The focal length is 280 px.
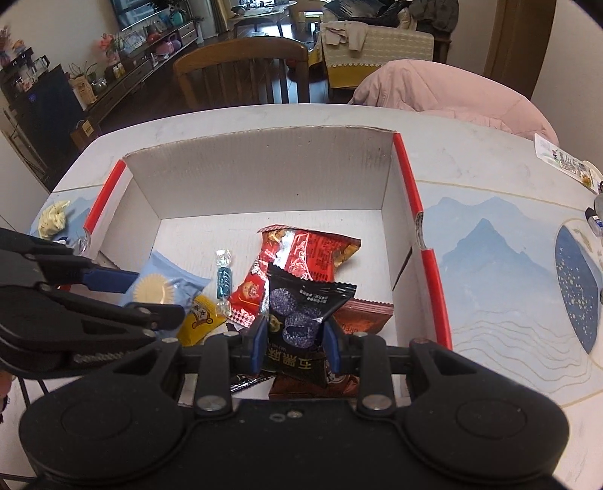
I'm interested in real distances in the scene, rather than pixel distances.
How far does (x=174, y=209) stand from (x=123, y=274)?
147 millimetres

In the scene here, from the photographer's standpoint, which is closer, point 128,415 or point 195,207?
point 128,415

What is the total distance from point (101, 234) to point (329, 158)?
22.6 centimetres

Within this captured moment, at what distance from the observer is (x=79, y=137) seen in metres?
1.59

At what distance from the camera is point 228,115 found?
44.8cm

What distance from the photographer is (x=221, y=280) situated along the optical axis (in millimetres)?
271

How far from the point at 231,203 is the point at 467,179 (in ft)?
1.02

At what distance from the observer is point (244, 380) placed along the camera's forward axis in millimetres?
223

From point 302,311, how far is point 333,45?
1.77 meters

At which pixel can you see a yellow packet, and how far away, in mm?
[199,320], 244 mm

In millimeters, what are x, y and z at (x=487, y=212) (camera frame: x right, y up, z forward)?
(243, 56, 293)

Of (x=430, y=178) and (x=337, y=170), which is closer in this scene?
(x=337, y=170)

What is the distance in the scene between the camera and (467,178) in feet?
1.06

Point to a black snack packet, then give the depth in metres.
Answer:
(305, 320), 0.137 metres

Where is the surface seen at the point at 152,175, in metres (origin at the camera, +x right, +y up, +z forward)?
(-0.155, 0.087, 0.267)

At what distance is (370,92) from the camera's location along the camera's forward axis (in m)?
0.57

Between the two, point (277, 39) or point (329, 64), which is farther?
point (329, 64)

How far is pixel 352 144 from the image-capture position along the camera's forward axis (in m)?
0.23

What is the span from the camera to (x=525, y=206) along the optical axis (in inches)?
11.52
